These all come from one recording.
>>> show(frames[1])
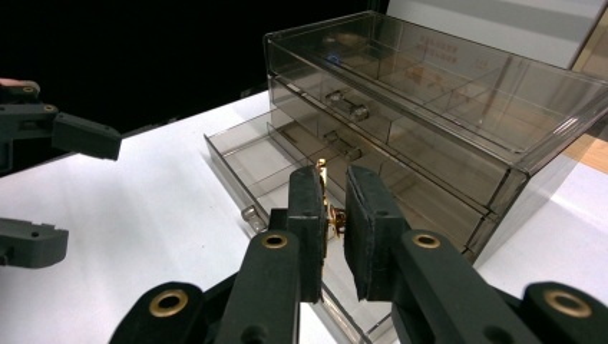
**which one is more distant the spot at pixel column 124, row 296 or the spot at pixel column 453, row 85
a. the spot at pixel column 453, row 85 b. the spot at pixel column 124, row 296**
a. the spot at pixel column 453, row 85

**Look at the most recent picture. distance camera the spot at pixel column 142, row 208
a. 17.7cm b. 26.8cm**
b. 26.8cm

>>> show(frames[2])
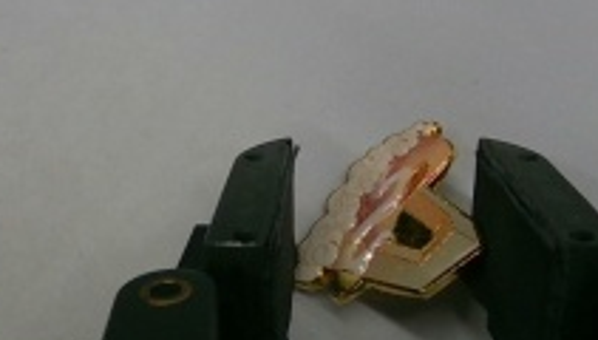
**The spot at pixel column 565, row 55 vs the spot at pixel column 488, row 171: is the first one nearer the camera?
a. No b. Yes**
a. No

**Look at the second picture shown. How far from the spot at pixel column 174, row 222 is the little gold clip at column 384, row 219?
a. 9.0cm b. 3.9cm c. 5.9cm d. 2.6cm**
b. 3.9cm

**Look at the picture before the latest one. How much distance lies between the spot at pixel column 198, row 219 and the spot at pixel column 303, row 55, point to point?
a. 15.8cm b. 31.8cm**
a. 15.8cm

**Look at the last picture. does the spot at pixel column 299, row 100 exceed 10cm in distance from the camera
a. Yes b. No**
a. Yes

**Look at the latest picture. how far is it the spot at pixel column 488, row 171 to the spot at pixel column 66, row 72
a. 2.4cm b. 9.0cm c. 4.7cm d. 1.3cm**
b. 9.0cm

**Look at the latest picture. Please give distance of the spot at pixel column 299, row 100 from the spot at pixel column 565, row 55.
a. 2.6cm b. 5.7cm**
b. 5.7cm

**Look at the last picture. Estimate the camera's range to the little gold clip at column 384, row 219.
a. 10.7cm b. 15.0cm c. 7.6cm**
a. 10.7cm

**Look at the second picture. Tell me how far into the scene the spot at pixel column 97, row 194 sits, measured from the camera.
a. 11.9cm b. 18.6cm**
a. 11.9cm

